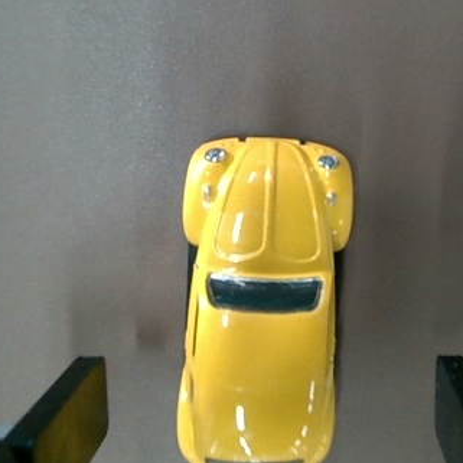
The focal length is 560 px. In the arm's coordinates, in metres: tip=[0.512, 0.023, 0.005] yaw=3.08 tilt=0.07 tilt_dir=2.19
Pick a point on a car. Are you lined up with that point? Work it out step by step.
Car: at (264, 307)
Spot straight below the gripper: (272, 366)
Offset right in the image: about -0.001 m
Offset up in the image: about 0.025 m
Image right, in the arm's axes = (cos(yaw), sin(yaw)) = (cos(3.08), sin(3.08)) = (-0.998, 0.062)
Image up, in the arm's axes = (-sin(yaw), cos(yaw)) = (-0.062, -0.998)
Move = offset right * image right + offset up * image up = -0.001 * (-0.998, 0.062) + 0.025 * (-0.062, -0.998) = (-0.001, -0.025) m
Target = tip + move = (0.512, 0.023) + (-0.001, -0.025) = (0.511, -0.002) m
Length of the move = sqrt((-0.001)^2 + (-0.025)^2) = 0.025 m
Lined up (within 0.02 m)? 0.025 >= 0.02, so no
